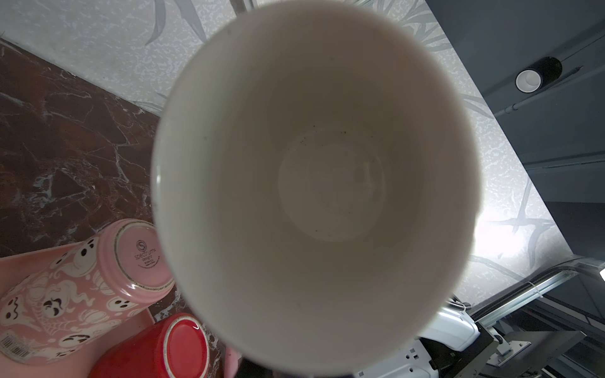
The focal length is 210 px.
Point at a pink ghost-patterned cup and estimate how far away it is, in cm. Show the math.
Location: (112, 276)
Endpoints: (58, 258), (104, 333)
Apparent size = √((104 - 58)² + (333 - 258)²) = 88 px
Actual size ≈ 7.7 cm
Distance = focal length × actual size / apparent size = 210 × 7.7 / 88 = 18.4 cm
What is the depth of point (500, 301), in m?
0.672
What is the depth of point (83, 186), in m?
0.323
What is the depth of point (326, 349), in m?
0.060
